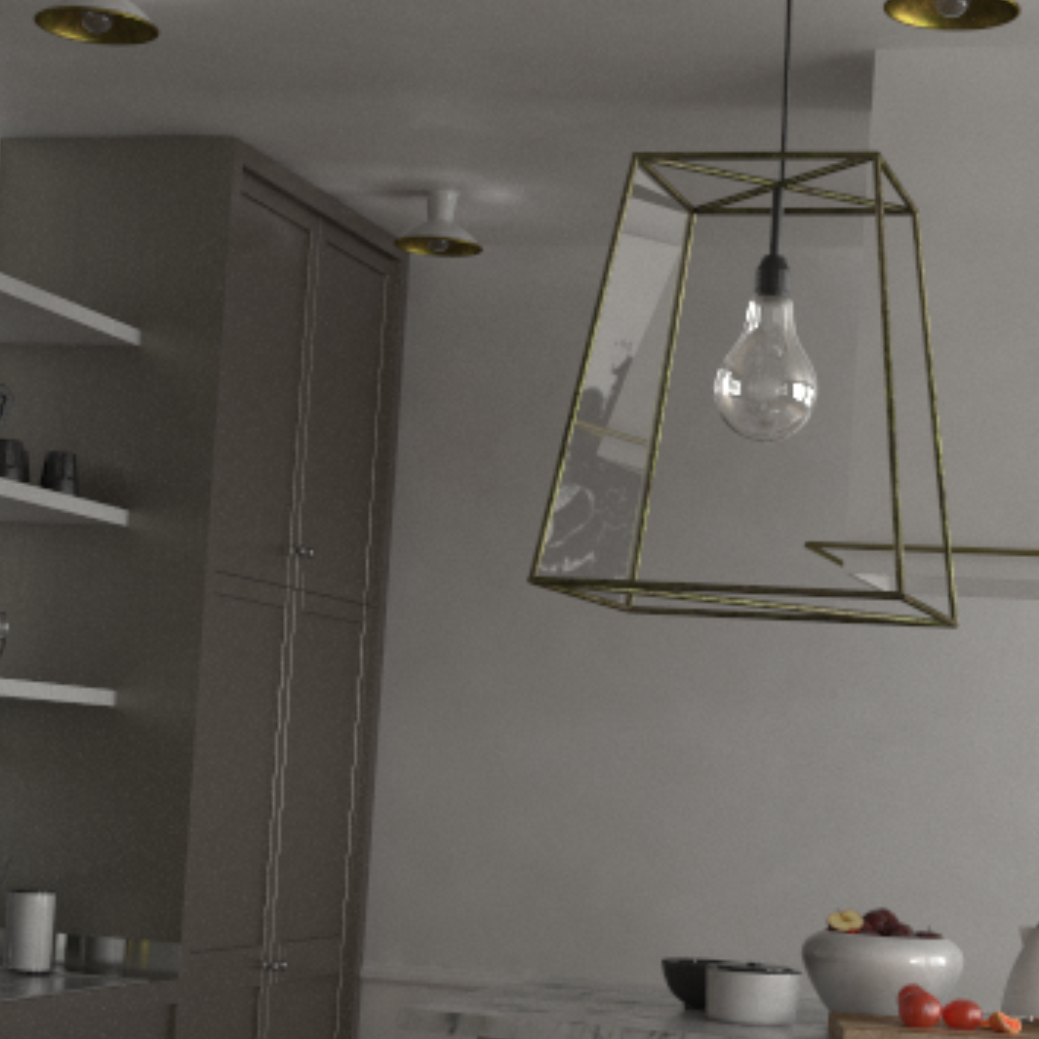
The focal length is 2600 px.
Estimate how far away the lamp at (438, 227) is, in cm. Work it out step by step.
Opposite edges: (395, 244), (481, 244)
Actual span ≈ 18.9 cm
Apparent span = 481 - 395 = 86 px
Depth = focal length × actual span / apparent span = 2600 × 18.9 / 86 = 571.4 cm
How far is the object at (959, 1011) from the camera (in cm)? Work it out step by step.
Opposite edges: (897, 1013), (1020, 1020)
Actual span ≈ 19.5 cm
Apparent span = √((1020 - 897)² + (1020 - 1013)²) = 123 px
Depth = focal length × actual span / apparent span = 2600 × 19.5 / 123 = 412.2 cm
